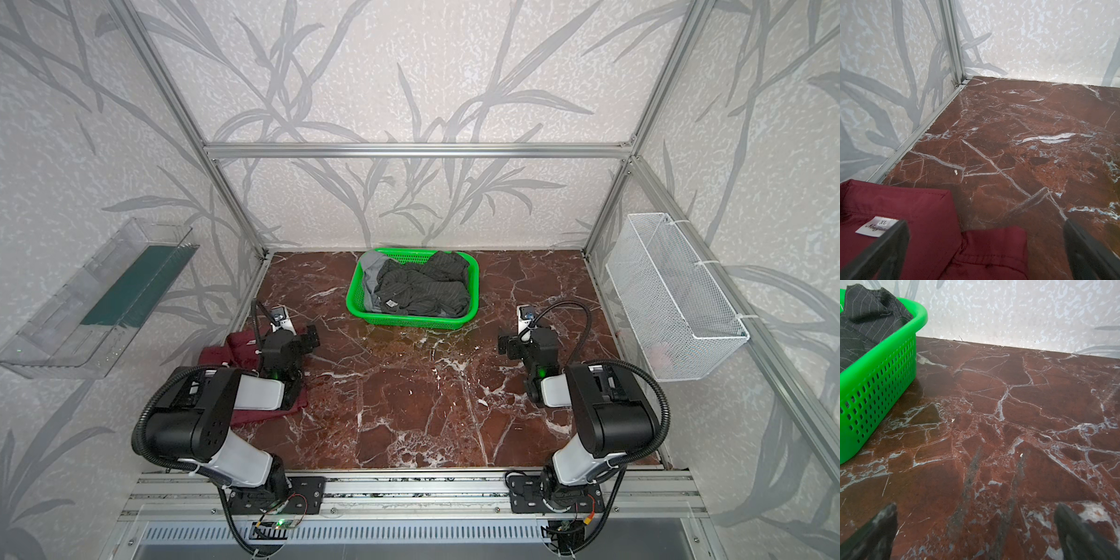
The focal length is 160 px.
To bring the fingertips to the maroon collared shirt at (860, 230), the gripper must move 12 cm left, 5 cm down and 4 cm forward.
